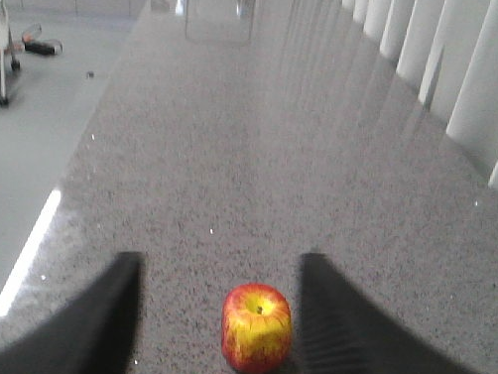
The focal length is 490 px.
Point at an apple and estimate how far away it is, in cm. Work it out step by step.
Position in the image: (256, 311)
Endpoints: (221, 328), (291, 328)
Span in pixels = 291 - 221 = 70 px
Actual span ≈ 6.2 cm
Distance from the camera = focal length × actual span / span in pixels = 490 × 6.2 / 70 = 43.4 cm
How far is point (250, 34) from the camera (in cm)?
134.4
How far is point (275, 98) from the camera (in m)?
1.00
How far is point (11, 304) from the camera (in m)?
0.51
